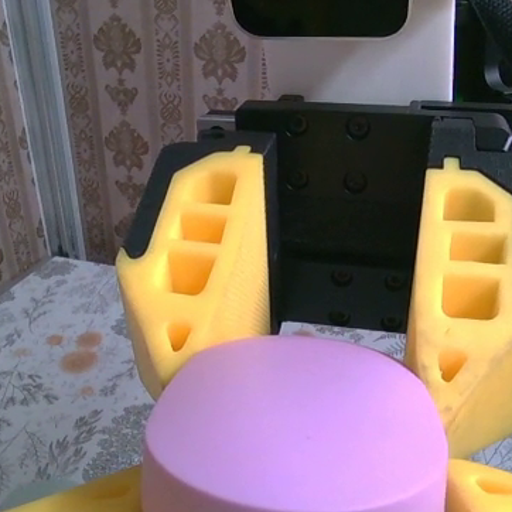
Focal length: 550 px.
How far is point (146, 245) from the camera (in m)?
0.115
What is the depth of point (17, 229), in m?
0.785
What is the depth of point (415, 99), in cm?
15.4
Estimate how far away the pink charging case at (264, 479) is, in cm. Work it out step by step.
Real size ≈ 3.5 cm
Edges: (142, 479), (446, 479)
Size in the image = 446 - 142 = 304 px
Distance = focal length × real size / size in the image = 550 × 3.5 / 304 = 6.3 cm
